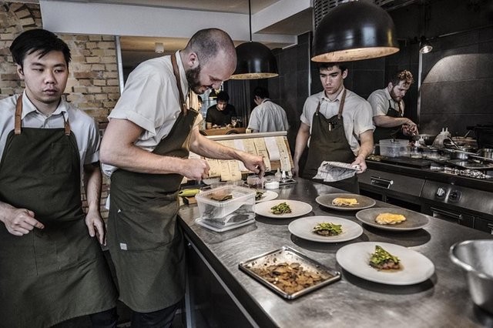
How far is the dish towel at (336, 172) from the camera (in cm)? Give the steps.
Edge pixels: (318, 168), (359, 171)
Physical size ~ 31.3 cm
Size in pixels = sqrt((359 - 318)**2 + (171 - 168)**2) = 41 px
Focal length ~ 340 px
Distance from the camera = focal length * physical size / size in pixels = 340 * 31.3 / 41 = 259.6 cm
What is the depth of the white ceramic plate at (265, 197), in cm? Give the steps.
Edge pixels: (255, 197), (278, 193)
Physical size ~ 14.1 cm
Size in pixels = sqrt((278 - 255)**2 + (197 - 193)**2) = 23 px
Distance from the camera = focal length * physical size / size in pixels = 340 * 14.1 / 23 = 208.4 cm
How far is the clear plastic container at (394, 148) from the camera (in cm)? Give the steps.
Edge pixels: (379, 148), (410, 148)
Physical size ~ 32.3 cm
Size in pixels = 410 - 379 = 31 px
Distance from the camera = focal length * physical size / size in pixels = 340 * 32.3 / 31 = 354.3 cm
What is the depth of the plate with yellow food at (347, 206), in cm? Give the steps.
Edge pixels: (316, 202), (375, 202)
Physical size ~ 32.7 cm
Size in pixels = 375 - 316 = 59 px
Distance from the camera = focal length * physical size / size in pixels = 340 * 32.7 / 59 = 188.4 cm
